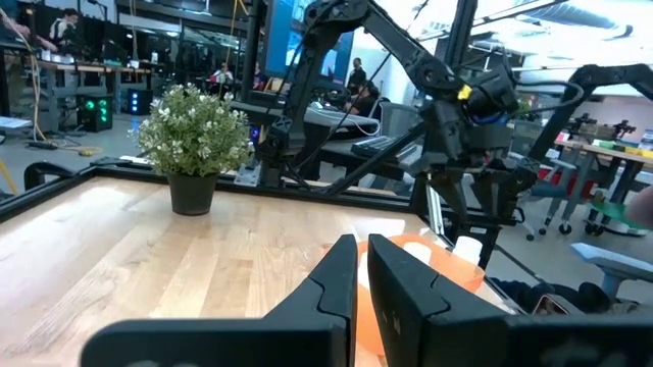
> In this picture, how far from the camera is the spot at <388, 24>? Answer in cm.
55.6 centimeters
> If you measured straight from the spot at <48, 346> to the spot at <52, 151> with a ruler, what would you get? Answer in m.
3.236 meters
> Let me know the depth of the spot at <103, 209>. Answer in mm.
519 millimeters
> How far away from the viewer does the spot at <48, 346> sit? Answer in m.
0.275 meters
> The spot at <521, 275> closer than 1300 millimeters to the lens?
No
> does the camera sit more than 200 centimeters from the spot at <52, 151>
Yes
